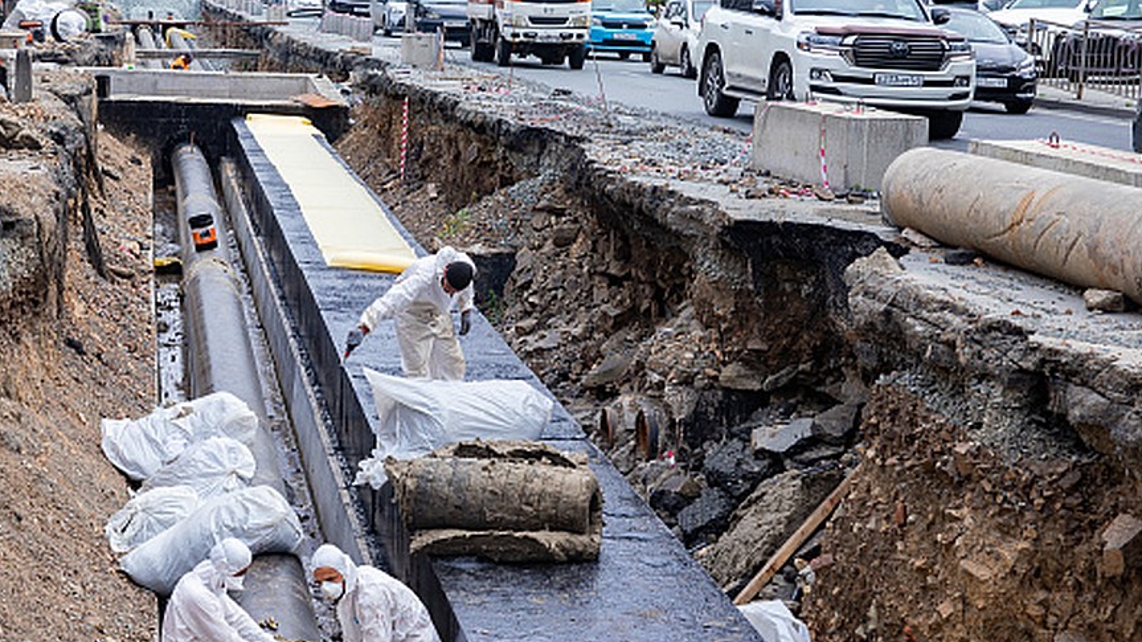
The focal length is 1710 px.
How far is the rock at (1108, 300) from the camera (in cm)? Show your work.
Opposite edges: (1082, 298), (1128, 302)
Actual span ≈ 22.3 cm
Span in pixels = √((1128 - 1082)² + (302 - 298)²) = 46 px
Distance from the camera = focal length · actual span / span in pixels = 1710 · 22.3 / 46 = 829.0 cm
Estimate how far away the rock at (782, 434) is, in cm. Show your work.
Opposite edges: (750, 446), (813, 432)
Actual span ≈ 39.1 cm
Span in pixels = √((813 - 750)² + (446 - 432)²) = 65 px
Distance from the camera = focal length · actual span / span in pixels = 1710 · 39.1 / 65 = 1028.6 cm
